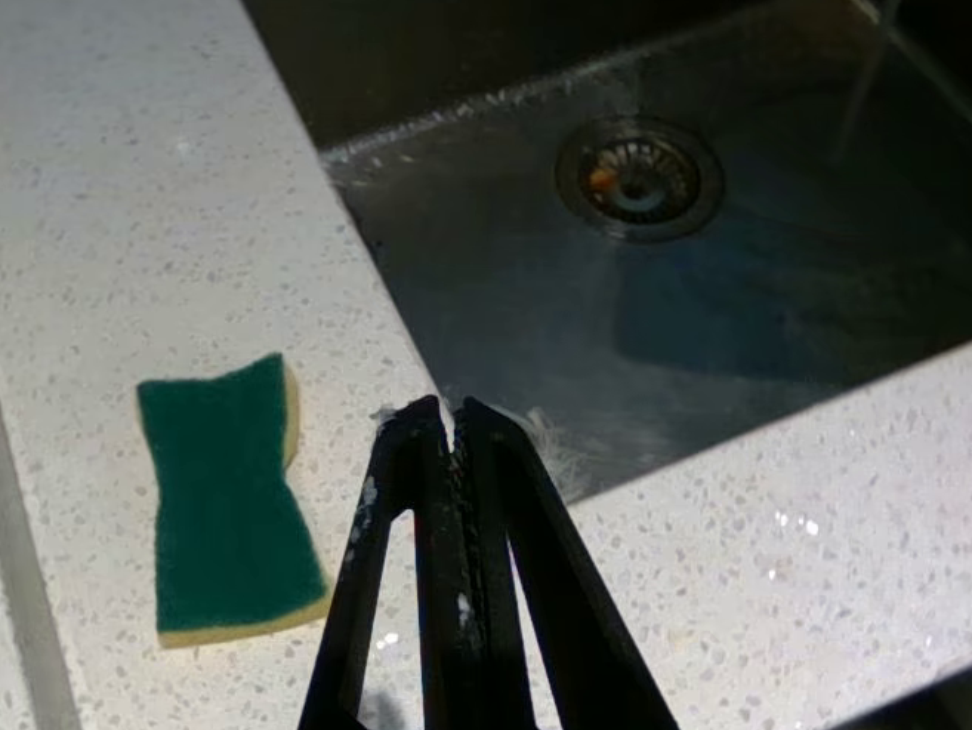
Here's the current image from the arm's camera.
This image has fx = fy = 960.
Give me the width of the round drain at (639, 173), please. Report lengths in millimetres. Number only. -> 119
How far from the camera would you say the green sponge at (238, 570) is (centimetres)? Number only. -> 31.6
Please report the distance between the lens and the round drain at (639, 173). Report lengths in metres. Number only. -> 0.693
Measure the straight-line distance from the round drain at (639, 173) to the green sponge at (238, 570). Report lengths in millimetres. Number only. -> 512
